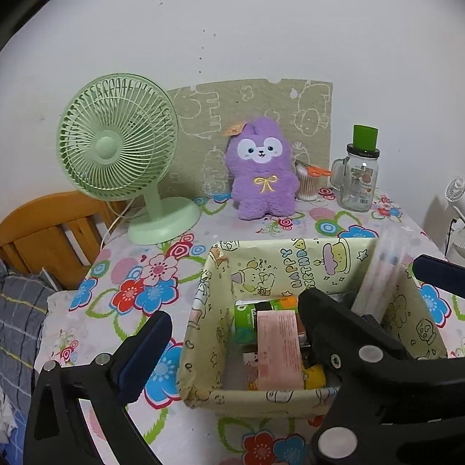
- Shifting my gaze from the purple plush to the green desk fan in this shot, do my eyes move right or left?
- left
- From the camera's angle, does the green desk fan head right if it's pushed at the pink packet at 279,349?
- yes
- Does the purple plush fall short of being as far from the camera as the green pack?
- no
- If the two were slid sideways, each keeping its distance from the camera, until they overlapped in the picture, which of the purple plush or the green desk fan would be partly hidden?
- the purple plush
